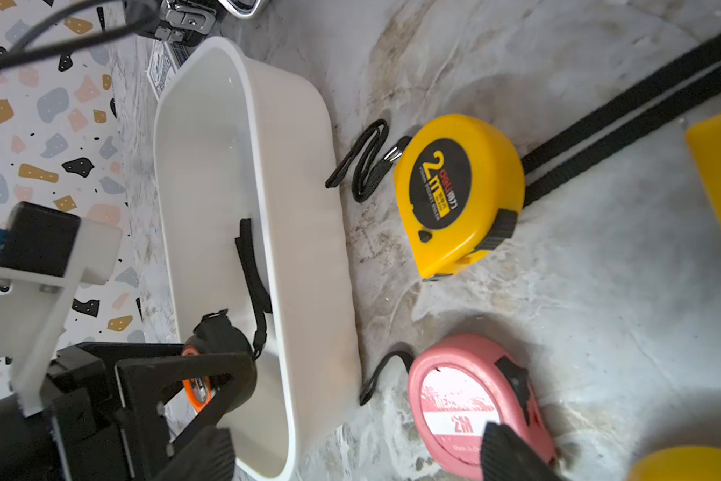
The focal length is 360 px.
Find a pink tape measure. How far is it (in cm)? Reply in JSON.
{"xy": [471, 388], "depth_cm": 15.9}
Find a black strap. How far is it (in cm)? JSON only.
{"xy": [363, 395], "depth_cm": 23.2}
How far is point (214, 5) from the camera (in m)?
0.302
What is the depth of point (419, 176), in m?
0.161
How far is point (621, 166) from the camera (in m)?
0.129
